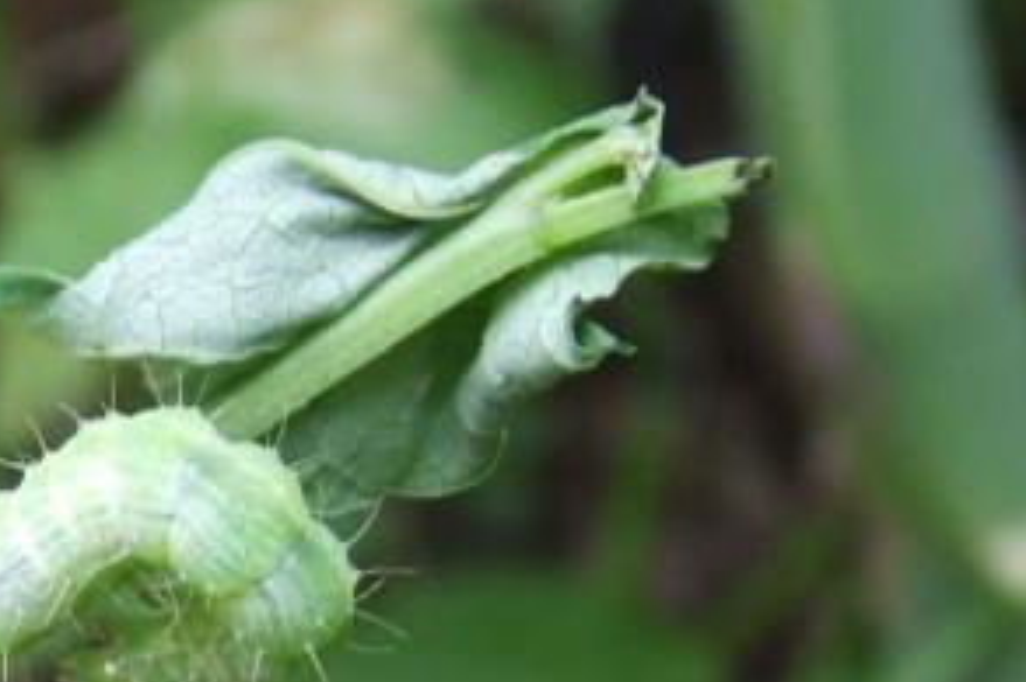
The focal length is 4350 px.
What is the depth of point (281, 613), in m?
0.159
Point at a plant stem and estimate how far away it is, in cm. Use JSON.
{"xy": [467, 274], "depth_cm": 16.3}
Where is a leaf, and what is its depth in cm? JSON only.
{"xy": [341, 253], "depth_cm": 16.8}
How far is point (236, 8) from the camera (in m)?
0.307
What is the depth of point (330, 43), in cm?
30.5
